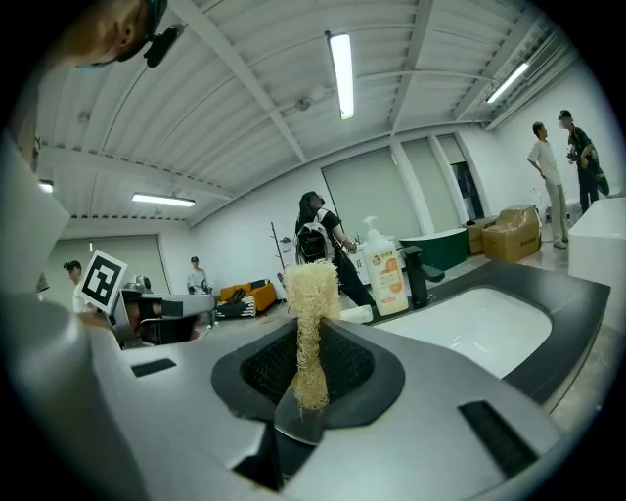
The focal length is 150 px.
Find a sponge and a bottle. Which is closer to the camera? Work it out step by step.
Sponge: pixel (311, 286), depth ≈ 10.2 cm
Bottle: pixel (381, 256), depth ≈ 40.6 cm
Comparison: 10.2 < 40.6
Answer: sponge
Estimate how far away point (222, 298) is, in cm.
348.0
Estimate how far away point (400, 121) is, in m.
2.19
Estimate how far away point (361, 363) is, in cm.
6.1
